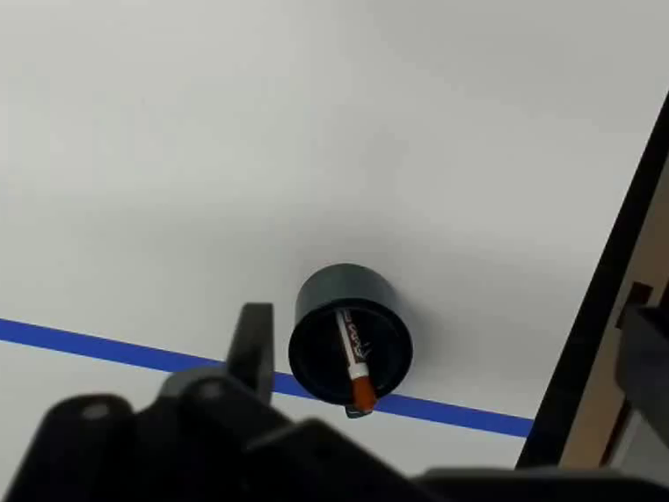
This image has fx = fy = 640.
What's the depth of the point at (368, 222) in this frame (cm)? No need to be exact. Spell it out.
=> Sixty centimetres
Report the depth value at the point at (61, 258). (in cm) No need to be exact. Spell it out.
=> Sixty centimetres
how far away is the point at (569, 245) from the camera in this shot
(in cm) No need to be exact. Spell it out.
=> Sixty-one centimetres
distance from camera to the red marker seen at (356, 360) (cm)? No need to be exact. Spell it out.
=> Fifty-five centimetres
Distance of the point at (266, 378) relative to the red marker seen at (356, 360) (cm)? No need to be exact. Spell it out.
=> Forty-two centimetres
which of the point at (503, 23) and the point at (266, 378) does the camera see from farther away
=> The point at (503, 23)
